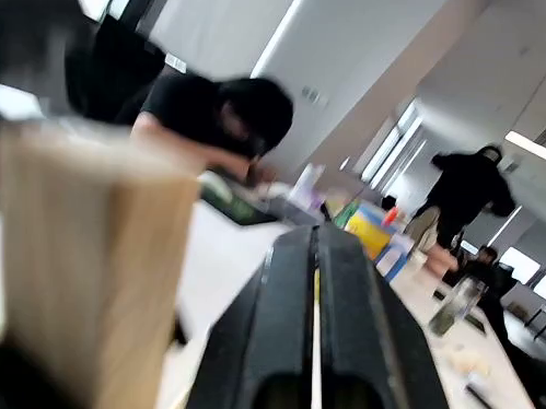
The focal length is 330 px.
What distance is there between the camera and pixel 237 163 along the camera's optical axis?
3.497 feet

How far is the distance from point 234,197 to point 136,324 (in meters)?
0.80

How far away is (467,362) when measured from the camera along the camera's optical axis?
663 mm

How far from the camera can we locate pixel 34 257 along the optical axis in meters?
0.11

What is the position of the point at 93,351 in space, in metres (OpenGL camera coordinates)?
(-0.056, -0.046, -0.108)

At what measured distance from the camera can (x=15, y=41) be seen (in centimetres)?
13.3

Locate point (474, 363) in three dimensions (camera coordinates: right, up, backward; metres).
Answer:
(0.438, -0.347, -0.666)

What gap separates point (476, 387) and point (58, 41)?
733 mm

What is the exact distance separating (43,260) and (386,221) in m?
0.57

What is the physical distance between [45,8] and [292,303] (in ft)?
0.49

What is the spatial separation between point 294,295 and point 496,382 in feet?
2.69

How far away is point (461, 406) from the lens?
19.13 inches

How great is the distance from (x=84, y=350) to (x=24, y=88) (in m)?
0.10

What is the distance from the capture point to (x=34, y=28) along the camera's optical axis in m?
0.14

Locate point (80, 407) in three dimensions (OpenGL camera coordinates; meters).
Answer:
(-0.065, -0.069, -0.115)

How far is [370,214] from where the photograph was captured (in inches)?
23.69

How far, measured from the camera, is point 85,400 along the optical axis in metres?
0.12

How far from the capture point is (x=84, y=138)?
0.370ft
